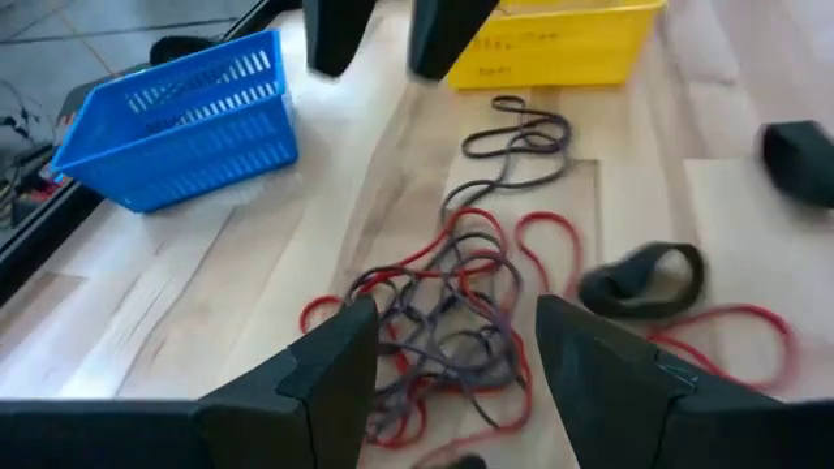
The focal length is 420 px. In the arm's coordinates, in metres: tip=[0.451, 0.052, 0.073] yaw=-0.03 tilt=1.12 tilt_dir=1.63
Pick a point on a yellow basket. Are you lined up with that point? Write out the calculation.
Yellow basket: pixel (571, 44)
Where the gripper would land if lowered vertically: (484, 422)
Offset right in the picture ≈ 0.081 m
Offset up in the picture ≈ 0.212 m
Picture right, in the arm's axes = (cos(yaw), sin(yaw)) = (cos(-0.03), sin(-0.03)) = (1.000, -0.030)
Picture up, in the arm's axes = (-sin(yaw), cos(yaw)) = (0.030, 1.000)
Move = offset right * picture right + offset up * picture up = 0.081 * (1.000, -0.030) + 0.212 * (0.030, 1.000) = (0.087, 0.210) m
New position = tip + move = (0.451, 0.052) + (0.087, 0.210) = (0.538, 0.262) m
Distance to move = sqrt(0.087^2 + 0.210^2) = 0.227 m
Lined up (within 0.02 m)? 0.227 >= 0.02, so no
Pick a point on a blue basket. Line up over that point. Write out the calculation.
Blue basket: pixel (180, 129)
Where the gripper would land if lowered vertically: (484, 422)
Offset right in the picture ≈ -0.162 m
Offset up in the picture ≈ 0.161 m
Picture right, in the arm's axes = (cos(yaw), sin(yaw)) = (cos(-0.03), sin(-0.03)) = (1.000, -0.030)
Picture up, in the arm's axes = (-sin(yaw), cos(yaw)) = (0.030, 1.000)
Move = offset right * picture right + offset up * picture up = -0.162 * (1.000, -0.030) + 0.161 * (0.030, 1.000) = (-0.157, 0.166) m
New position = tip + move = (0.451, 0.052) + (-0.157, 0.166) = (0.294, 0.218) m
Distance to move = sqrt((-0.157)^2 + 0.166^2) = 0.228 m
Lined up before moving (within 0.02 m)? 0.228 >= 0.02, so no
